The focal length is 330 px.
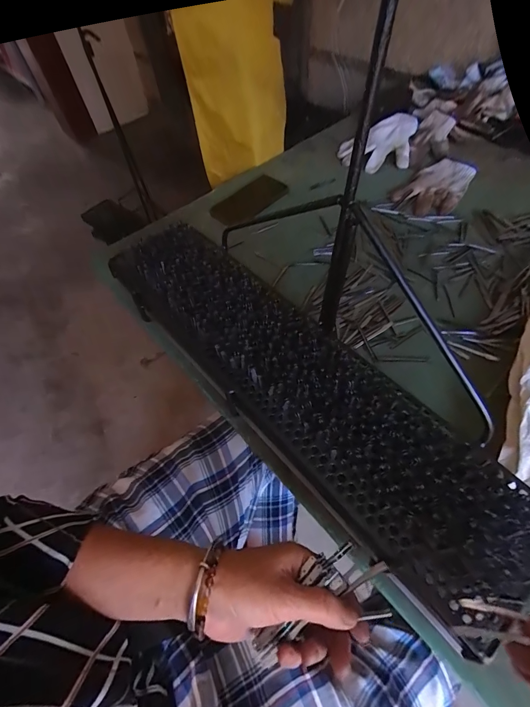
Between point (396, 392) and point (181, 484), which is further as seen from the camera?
point (181, 484)

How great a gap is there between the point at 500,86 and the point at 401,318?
2.418 feet

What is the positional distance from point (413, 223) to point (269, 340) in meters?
0.432

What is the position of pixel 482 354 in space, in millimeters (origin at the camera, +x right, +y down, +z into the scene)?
(302, 2, 464)

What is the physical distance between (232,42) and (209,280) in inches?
15.15

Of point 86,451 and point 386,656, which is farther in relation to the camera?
point 86,451

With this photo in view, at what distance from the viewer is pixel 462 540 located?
0.272 meters

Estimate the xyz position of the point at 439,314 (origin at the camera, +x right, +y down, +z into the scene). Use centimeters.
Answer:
(26.3, -5.8, 50.5)

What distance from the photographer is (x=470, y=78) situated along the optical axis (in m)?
0.855

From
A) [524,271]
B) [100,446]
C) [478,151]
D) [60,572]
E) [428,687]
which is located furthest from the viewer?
[100,446]

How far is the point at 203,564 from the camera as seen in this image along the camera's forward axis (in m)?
0.243

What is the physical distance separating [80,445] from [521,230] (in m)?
1.300

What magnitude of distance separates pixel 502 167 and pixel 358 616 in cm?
92.3

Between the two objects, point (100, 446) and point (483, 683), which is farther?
point (100, 446)

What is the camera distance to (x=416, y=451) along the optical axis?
0.313 meters

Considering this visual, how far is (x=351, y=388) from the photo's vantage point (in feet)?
1.152

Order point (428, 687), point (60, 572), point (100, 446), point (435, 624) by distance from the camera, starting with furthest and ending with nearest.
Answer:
point (100, 446), point (428, 687), point (435, 624), point (60, 572)

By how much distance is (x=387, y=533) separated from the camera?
29.2cm

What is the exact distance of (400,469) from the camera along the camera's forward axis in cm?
30.5

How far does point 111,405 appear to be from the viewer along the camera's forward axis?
1.162m

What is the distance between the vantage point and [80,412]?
1.170 meters

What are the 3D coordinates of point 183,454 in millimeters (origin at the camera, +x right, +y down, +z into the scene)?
(-111, 138, 456)

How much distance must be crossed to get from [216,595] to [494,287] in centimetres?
56.4
